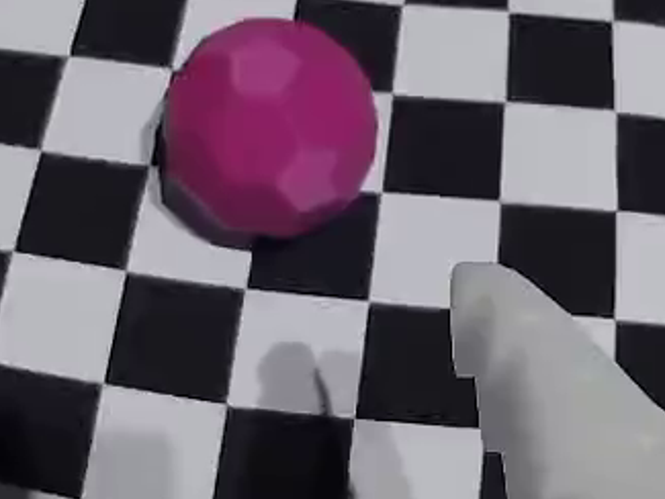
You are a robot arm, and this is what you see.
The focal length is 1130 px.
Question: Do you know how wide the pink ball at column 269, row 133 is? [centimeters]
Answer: 3.2 centimeters.

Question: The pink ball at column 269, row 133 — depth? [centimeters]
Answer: 16.3 centimeters.

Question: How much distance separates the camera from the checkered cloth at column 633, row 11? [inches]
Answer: 8.3 inches.

